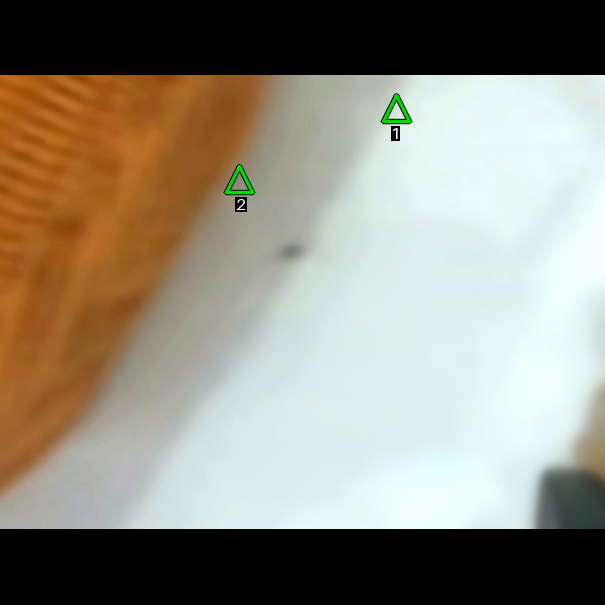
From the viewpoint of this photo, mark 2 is 27.3 cm away.
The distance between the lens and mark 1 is 26.2 cm.
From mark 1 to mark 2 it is 5.0 cm.
